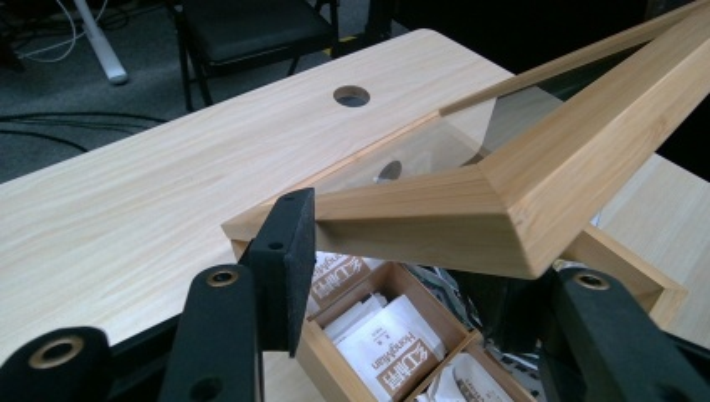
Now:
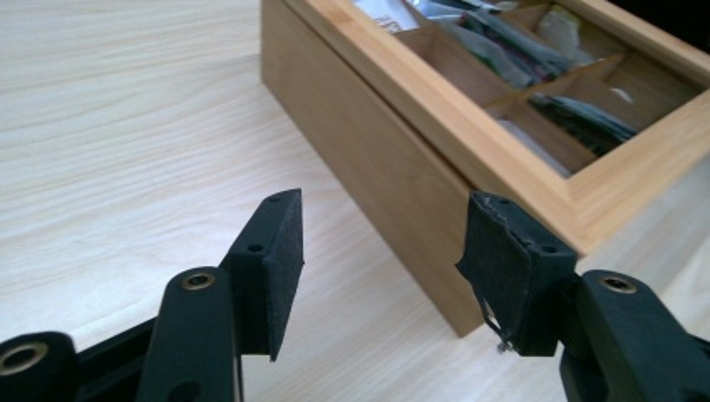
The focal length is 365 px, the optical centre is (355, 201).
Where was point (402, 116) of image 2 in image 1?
out of view
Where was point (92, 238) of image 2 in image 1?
out of view
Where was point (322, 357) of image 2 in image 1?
out of view
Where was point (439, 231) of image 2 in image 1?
out of view
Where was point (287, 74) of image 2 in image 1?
hidden
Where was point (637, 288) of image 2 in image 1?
on the gripper
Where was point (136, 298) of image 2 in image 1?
out of view
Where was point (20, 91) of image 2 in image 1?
hidden
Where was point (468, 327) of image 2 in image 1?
out of view
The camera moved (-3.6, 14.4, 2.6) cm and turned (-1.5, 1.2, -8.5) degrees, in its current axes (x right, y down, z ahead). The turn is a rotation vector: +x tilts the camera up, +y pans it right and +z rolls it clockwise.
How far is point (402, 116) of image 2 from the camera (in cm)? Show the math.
Match in image 1: out of view, so can't triangulate
Depth ≈ 16.7 cm
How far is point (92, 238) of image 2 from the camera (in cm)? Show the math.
Match in image 1: out of view, so can't triangulate
Depth ≈ 18.2 cm
